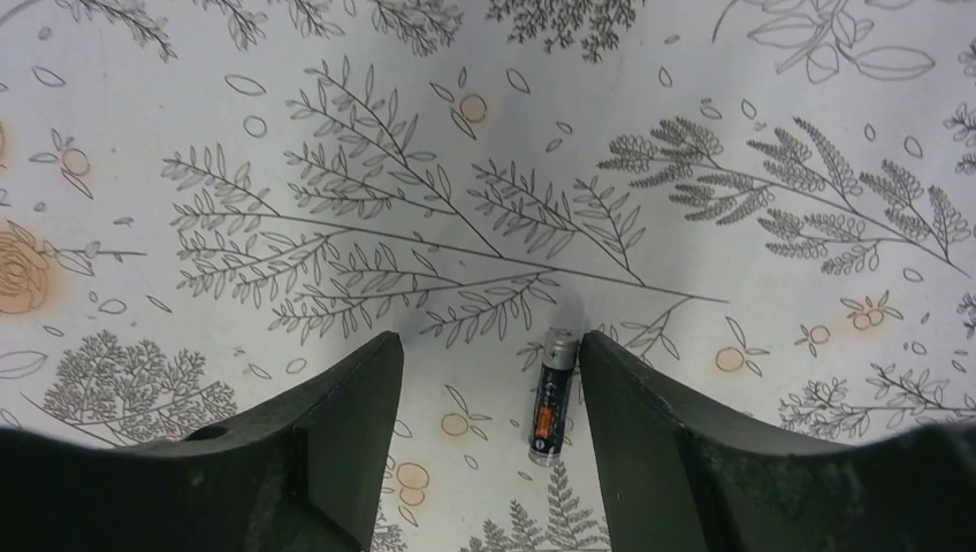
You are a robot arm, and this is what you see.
does the gripper need to shift right to line up with the battery at pixel <553, 397>
(yes/no)
Yes.
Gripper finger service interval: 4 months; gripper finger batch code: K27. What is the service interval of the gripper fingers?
4 months
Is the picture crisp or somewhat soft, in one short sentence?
The picture is somewhat soft and a little grainy.
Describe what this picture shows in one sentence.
A small dark cylinder with an orange marking lies on a pale surface patterned with leafy sprigs and orange flowers, between two dark gripper fingers.
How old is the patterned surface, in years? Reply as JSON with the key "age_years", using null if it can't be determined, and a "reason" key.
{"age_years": null, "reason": "The photo does not show how old the surface is."}
